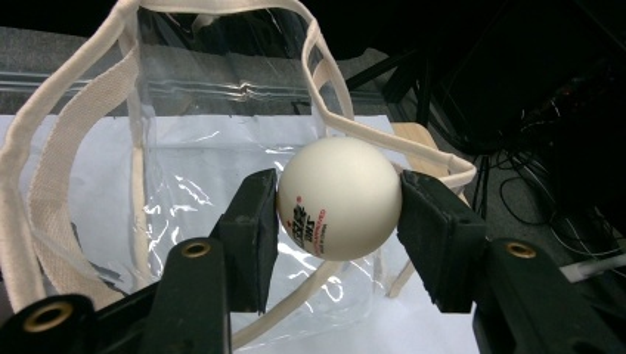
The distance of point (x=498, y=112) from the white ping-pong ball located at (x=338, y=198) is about 1.53 m.
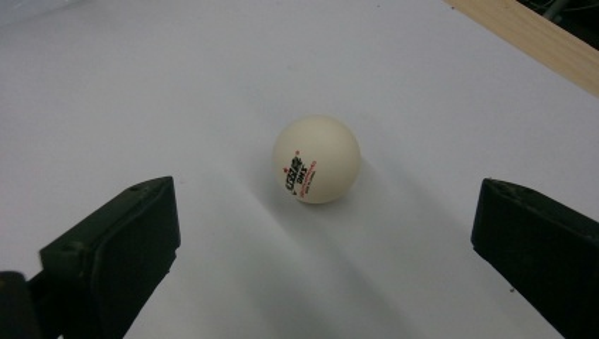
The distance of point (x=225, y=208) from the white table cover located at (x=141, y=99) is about 0.08 m.
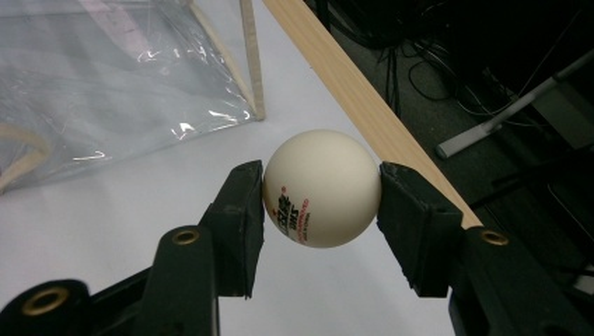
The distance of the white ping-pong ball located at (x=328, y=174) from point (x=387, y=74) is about 1.56 m.
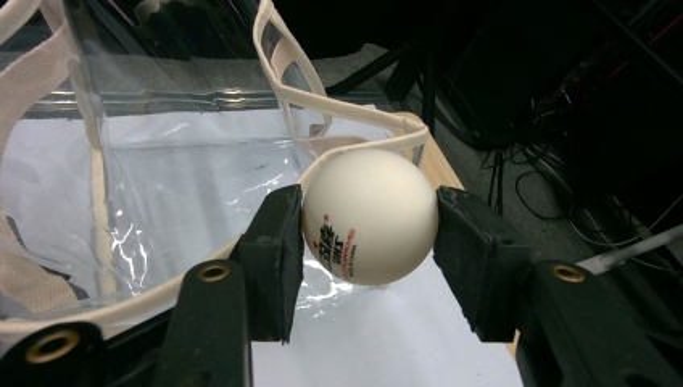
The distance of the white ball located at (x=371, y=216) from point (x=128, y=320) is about 0.08 m.
